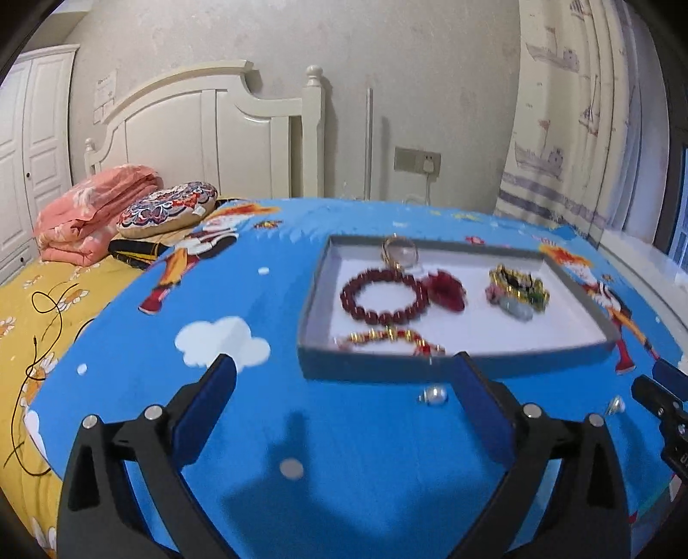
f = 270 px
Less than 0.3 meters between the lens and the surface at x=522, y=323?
yes
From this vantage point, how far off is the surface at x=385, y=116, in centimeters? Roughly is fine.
around 81 centimeters
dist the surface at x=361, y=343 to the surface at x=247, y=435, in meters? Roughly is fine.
around 0.10 meters
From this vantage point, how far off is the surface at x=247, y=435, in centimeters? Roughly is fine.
around 13 centimeters
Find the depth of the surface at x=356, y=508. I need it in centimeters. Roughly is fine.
around 10 centimeters
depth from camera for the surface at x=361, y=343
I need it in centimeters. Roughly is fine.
around 19 centimeters
